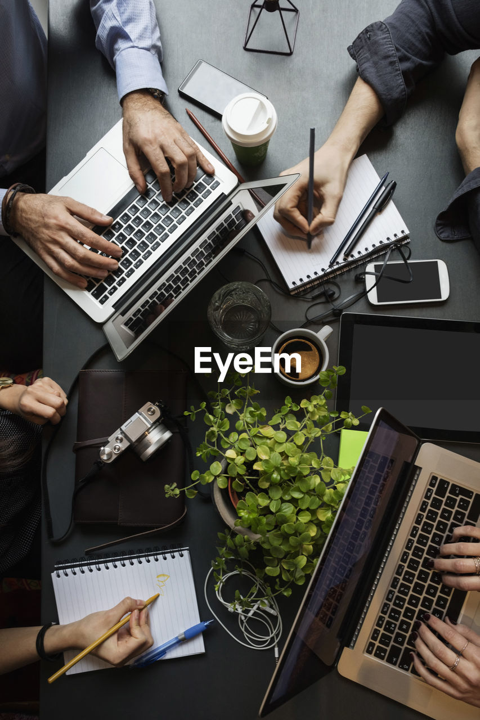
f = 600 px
Q: What's the depth to the laptop keyboard located at (146,226)? Give it in inches. Tell me briefly.
A: The camera is 35.7 in from the laptop keyboard located at (146,226).
Q: Please tell me the depth of the spiral notebook located at (326,243) as seen from the camera. Give it in inches. Tell me briefly.
A: I'd estimate 36.8 in.
Q: At what distance from the camera does the spot at (301,492) appear? Give it in inches. Tell me briefly.
A: About 28.5 in.
